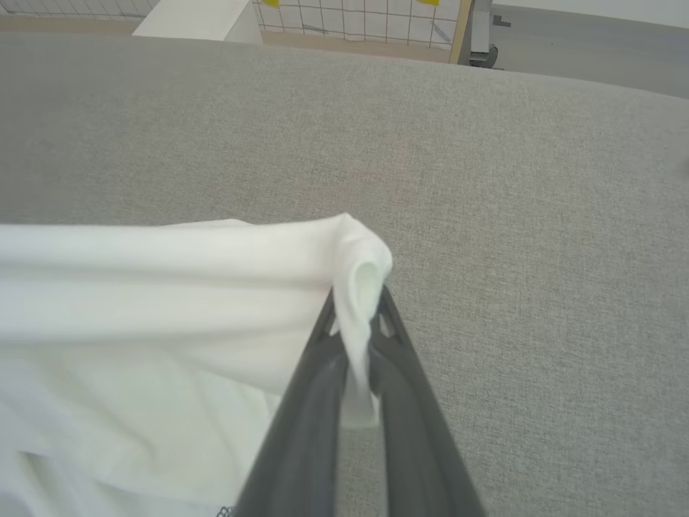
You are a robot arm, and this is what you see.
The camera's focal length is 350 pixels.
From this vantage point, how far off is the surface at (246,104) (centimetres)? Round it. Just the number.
30

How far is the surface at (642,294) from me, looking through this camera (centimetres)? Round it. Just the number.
21

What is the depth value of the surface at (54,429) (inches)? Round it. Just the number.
6

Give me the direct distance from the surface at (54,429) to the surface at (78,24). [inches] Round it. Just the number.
47

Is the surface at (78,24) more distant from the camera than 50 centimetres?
yes

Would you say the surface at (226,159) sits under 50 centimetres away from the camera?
yes

